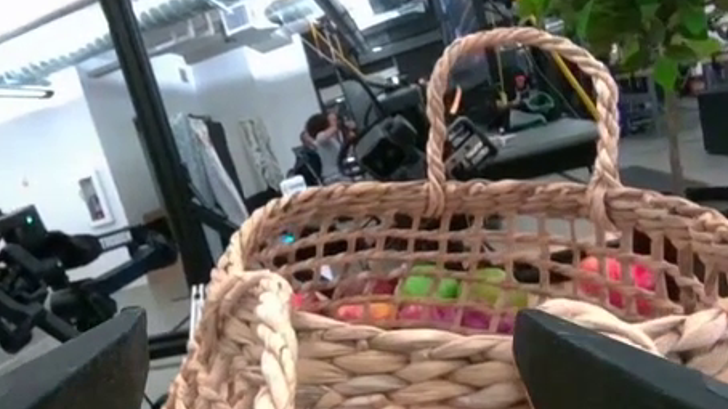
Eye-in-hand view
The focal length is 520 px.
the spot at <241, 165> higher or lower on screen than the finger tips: higher
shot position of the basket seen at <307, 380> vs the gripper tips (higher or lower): lower
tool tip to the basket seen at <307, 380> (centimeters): 7
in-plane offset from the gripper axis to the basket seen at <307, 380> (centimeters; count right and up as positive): -1, -5
